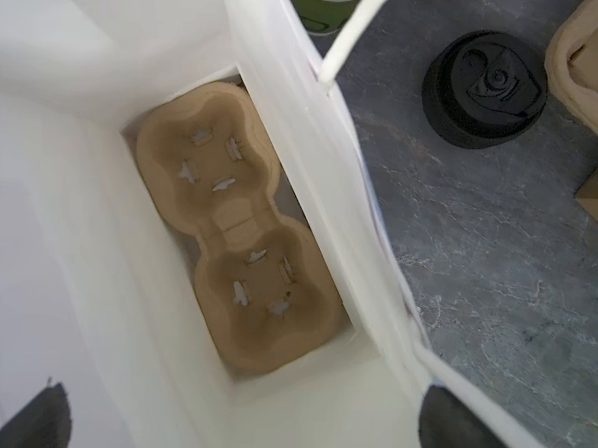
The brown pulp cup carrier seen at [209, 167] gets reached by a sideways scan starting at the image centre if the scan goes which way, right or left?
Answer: left
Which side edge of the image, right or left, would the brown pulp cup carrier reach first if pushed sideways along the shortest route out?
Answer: left
